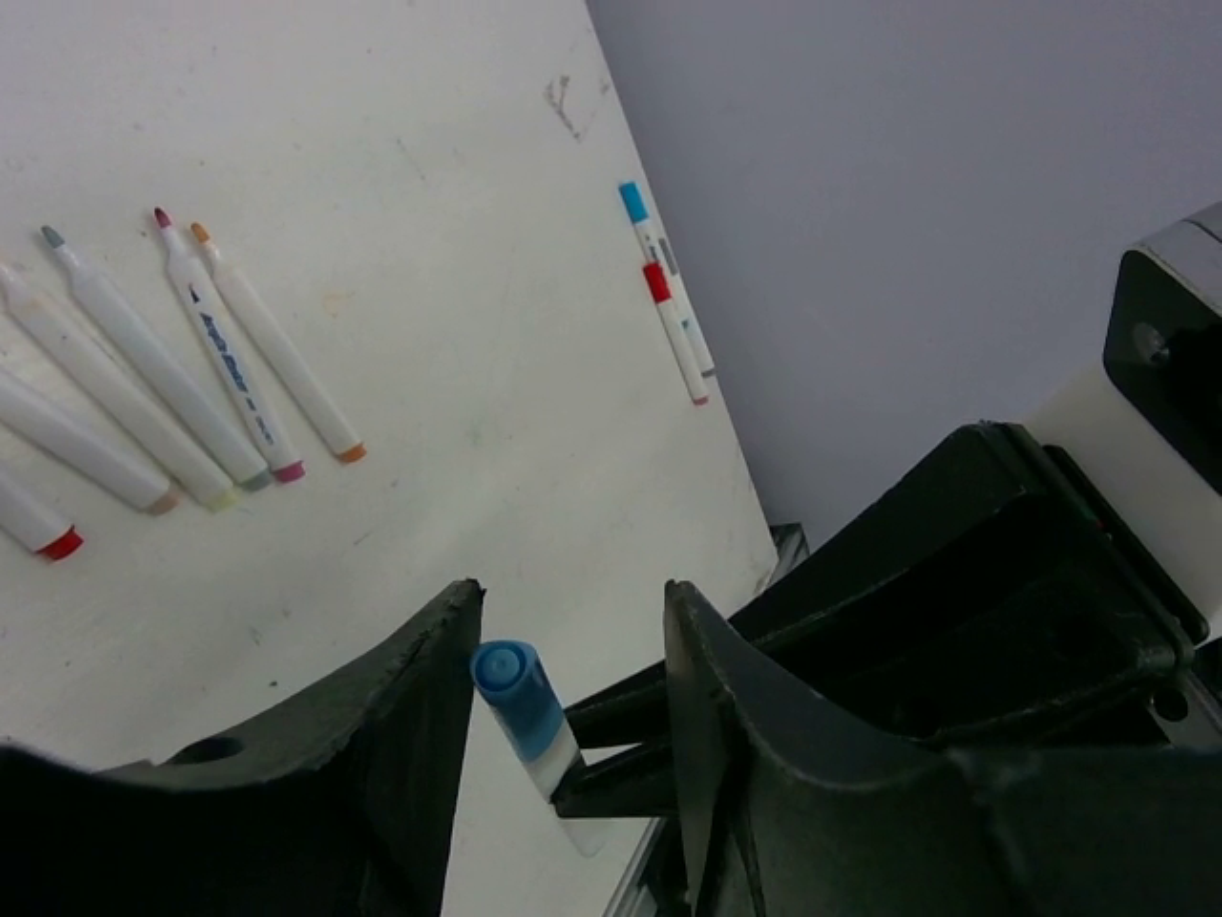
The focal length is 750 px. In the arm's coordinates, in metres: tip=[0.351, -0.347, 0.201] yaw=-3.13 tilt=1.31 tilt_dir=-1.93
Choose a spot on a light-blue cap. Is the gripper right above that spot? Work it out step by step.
Light-blue cap: at (506, 669)
Where the gripper would land: (149, 625)
Gap right in the image ≈ -0.017 m (measured parallel to the ground, though from here the point appears right of the landing spot)
Gap up in the image ≈ -0.016 m
Image right, in the arm's axes = (cos(yaw), sin(yaw)) = (cos(-3.13), sin(-3.13)) = (-1.000, -0.012)
Image up, in the arm's axes = (-sin(yaw), cos(yaw)) = (0.012, -1.000)
Move = gap right · image right + gap up · image up = -0.017 · (-1.000, -0.012) + (-0.016) · (0.012, -1.000) = (0.017, 0.016) m
New position = tip + move = (0.351, -0.347) + (0.017, 0.016) = (0.368, -0.331) m
Distance to move = √(0.017² + 0.016²) = 0.023 m
Lined up (within 0.02 m)? 0.023 ≥ 0.02, so no
